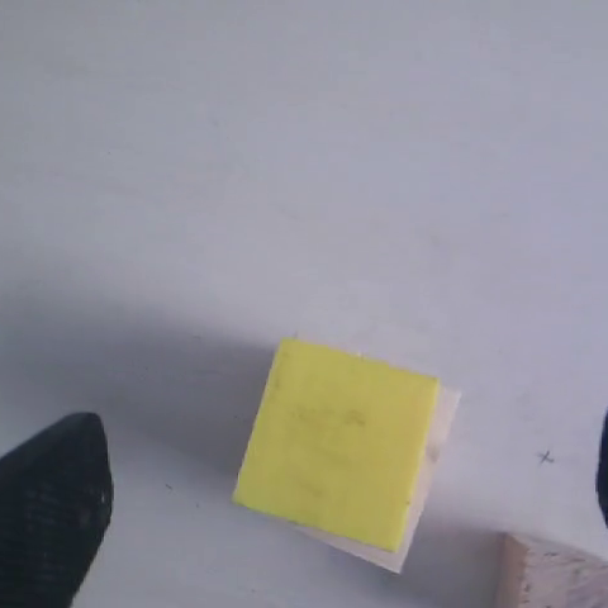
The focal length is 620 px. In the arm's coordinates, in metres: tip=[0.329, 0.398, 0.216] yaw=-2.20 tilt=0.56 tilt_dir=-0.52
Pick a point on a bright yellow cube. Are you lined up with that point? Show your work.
Bright yellow cube: at (332, 461)
Going straight down, the gripper lands at: (363, 431)
Gap right in the image: about -0.010 m
Gap up in the image: about -0.010 m
Image right, in the arm's axes = (cos(yaw), sin(yaw)) = (cos(-2.20), sin(-2.20)) = (-0.589, -0.808)
Image up, in the arm's axes = (-sin(yaw), cos(yaw)) = (0.808, -0.589)
Move = gap right * image right + gap up * image up = -0.010 * (-0.589, -0.808) + (-0.010) * (0.808, -0.589) = (-0.002, 0.014) m
Goal = tip + move = (0.329, 0.398) + (-0.002, 0.014) = (0.327, 0.412) m
Length of the move = sqrt((-0.002)^2 + 0.014^2) = 0.014 m
Lined up (within 0.02 m)? 0.014 < 0.02, so yes
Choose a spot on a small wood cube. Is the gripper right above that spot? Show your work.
Small wood cube: at (544, 573)
Going straight down, the gripper lands at: (363, 431)
Gap right in the image: about 0.083 m
Gap up in the image: about -0.065 m
Image right, in the arm's axes = (cos(yaw), sin(yaw)) = (cos(-2.20), sin(-2.20)) = (-0.589, -0.808)
Image up, in the arm's axes = (-sin(yaw), cos(yaw)) = (0.808, -0.589)
Move = gap right * image right + gap up * image up = 0.083 * (-0.589, -0.808) + (-0.065) * (0.808, -0.589) = (-0.101, -0.029) m
Goal = tip + move = (0.329, 0.398) + (-0.101, -0.029) = (0.228, 0.369) m
Length of the move = sqrt((-0.101)^2 + (-0.029)^2) = 0.105 m
Lined up (within 0.02 m)? 0.105 >= 0.02, so no
